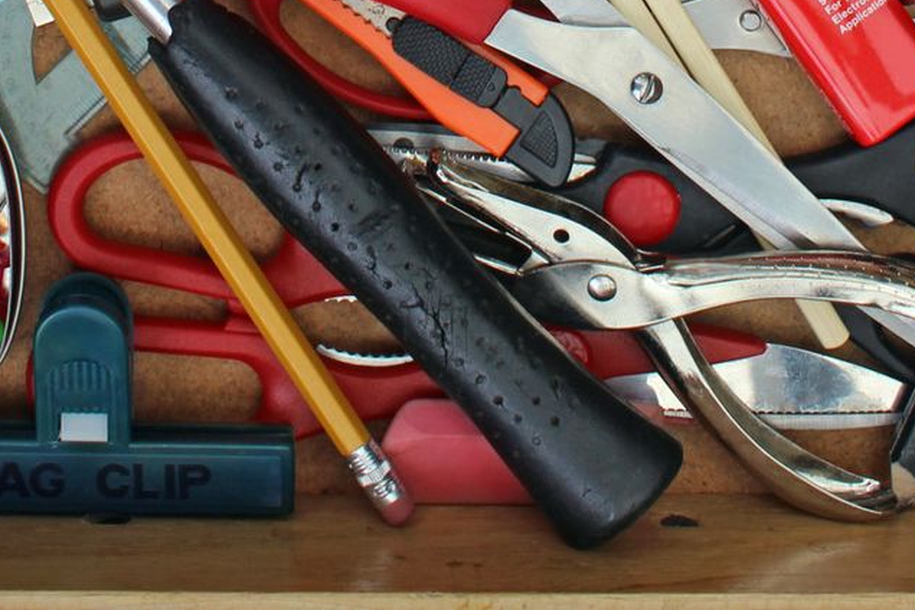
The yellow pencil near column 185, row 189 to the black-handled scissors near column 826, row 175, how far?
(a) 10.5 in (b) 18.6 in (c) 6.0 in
c
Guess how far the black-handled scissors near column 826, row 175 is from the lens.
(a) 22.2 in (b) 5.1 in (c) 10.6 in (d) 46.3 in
a
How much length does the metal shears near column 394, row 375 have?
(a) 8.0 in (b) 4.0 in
a
